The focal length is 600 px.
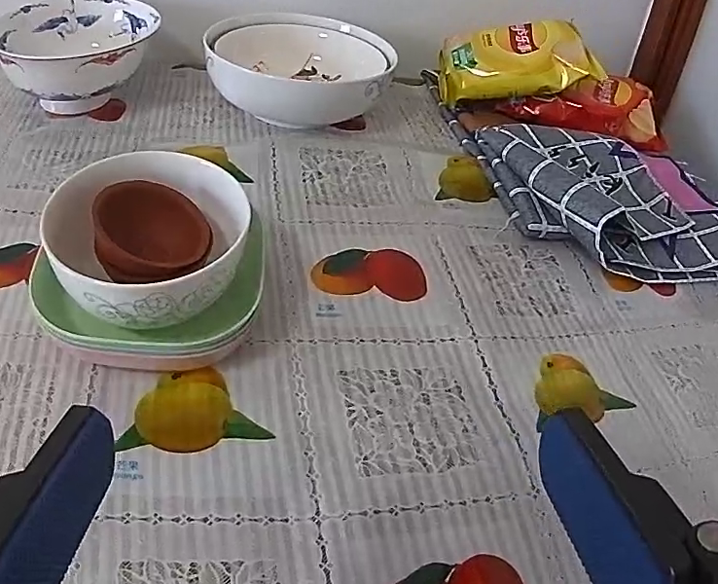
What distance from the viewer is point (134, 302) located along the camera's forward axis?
0.945ft

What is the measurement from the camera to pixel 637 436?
35.9 centimetres

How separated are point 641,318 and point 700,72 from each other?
482mm

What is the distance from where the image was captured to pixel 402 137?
23.21 inches

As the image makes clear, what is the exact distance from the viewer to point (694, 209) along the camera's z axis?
533 millimetres

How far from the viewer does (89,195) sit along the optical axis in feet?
1.104

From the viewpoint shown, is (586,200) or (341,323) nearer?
(341,323)

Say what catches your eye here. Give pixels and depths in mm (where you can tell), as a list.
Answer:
- fruit-print tablecloth (406, 404): 352 mm
- large white bowl (301, 68)
- folded grey checked cloth (610, 200): 435 mm
- blue-patterned bowl (72, 49)

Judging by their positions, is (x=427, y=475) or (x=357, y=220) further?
(x=357, y=220)

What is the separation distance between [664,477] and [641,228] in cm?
24.1

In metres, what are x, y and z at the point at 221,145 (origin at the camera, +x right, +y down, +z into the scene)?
(-0.122, -0.130, 0.513)

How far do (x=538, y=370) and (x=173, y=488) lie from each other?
0.245m

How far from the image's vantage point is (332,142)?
21.24 inches

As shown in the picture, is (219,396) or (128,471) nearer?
(128,471)

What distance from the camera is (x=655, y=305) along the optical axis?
1.525ft

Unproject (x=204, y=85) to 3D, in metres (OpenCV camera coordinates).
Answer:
(-0.165, -0.222, 0.603)

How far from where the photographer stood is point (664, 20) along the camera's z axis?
2.324 feet

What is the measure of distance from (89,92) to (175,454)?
14.31 inches
